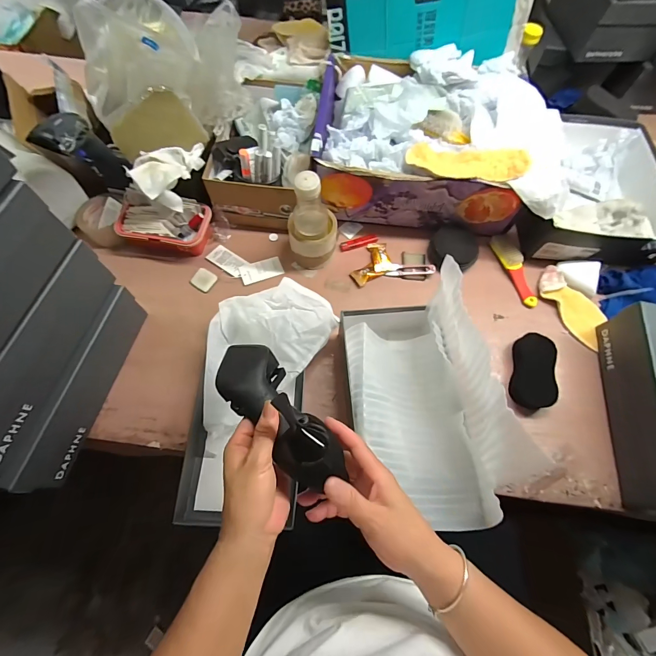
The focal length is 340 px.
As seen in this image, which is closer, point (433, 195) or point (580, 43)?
point (433, 195)

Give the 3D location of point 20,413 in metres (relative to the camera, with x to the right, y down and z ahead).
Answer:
(-0.385, 0.107, 0.428)

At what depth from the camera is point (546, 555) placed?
2.213ft

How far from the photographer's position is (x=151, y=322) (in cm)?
60.7

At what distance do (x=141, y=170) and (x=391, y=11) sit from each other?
0.537m

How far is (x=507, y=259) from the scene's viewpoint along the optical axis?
661mm

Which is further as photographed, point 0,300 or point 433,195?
point 433,195

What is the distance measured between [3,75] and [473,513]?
1.044 meters

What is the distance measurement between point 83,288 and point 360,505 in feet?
1.522

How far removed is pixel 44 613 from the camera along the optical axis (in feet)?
3.205

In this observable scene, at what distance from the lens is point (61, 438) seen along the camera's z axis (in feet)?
1.588

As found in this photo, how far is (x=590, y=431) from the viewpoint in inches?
21.93

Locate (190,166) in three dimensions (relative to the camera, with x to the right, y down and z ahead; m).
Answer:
(-0.242, -0.284, 0.601)

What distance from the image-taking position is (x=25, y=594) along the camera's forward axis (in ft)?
3.392

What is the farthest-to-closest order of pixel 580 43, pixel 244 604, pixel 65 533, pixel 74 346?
pixel 65 533, pixel 580 43, pixel 74 346, pixel 244 604

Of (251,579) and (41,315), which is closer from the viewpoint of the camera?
(251,579)

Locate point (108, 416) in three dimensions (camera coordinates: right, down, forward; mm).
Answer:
(-348, 140, 540)

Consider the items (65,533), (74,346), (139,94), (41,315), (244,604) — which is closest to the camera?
(244,604)

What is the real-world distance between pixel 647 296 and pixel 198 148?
0.857 m

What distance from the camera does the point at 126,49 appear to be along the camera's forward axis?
54.2cm

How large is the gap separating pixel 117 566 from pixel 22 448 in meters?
0.854

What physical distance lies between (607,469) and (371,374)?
39.4cm

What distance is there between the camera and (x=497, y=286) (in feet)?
2.161
